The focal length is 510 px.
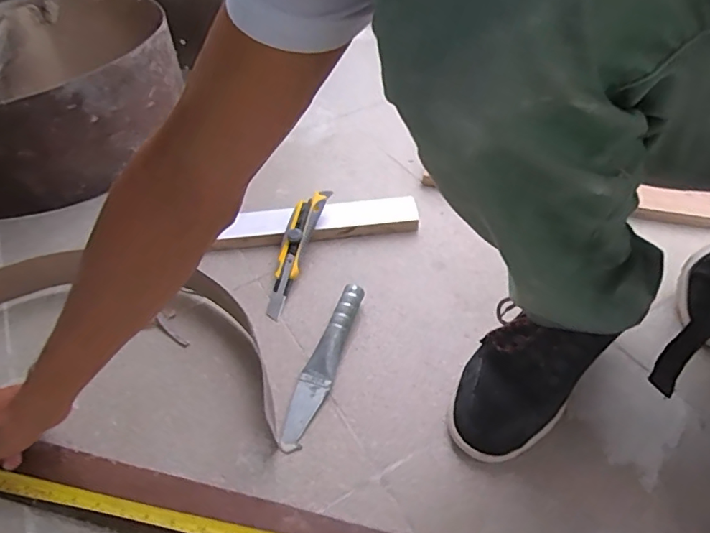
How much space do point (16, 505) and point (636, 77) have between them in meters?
0.593

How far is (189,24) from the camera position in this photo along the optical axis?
1.071 metres

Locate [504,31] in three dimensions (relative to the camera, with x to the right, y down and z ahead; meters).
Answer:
(0.046, -0.072, 0.158)

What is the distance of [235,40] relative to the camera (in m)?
0.261

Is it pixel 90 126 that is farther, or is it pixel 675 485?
pixel 90 126

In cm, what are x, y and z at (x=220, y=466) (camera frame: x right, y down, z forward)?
(-13.2, 19.5, 49.8)

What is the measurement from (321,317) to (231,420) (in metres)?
0.159

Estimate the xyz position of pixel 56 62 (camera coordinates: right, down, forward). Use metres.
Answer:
(-0.614, -0.418, 1.031)

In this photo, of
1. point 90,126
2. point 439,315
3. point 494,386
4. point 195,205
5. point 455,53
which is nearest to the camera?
point 455,53

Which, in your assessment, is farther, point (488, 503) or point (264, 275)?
point (264, 275)

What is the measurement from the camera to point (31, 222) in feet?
2.544

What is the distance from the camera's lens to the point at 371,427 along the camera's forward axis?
1.702ft

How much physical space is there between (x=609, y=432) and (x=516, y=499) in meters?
0.119

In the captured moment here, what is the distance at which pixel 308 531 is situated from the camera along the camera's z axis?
448 millimetres

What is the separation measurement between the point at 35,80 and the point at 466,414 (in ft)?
3.279

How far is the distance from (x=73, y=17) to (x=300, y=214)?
2.279 ft

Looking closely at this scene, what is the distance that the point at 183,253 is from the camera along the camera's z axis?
361 mm

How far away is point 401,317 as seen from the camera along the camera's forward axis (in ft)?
2.021

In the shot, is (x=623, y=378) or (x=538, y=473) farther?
(x=623, y=378)

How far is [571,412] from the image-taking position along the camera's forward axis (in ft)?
1.697

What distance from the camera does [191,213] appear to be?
1.088 ft

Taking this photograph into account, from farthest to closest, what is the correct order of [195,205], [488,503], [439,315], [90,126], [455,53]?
[90,126]
[439,315]
[488,503]
[195,205]
[455,53]

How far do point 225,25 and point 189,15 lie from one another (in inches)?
37.48
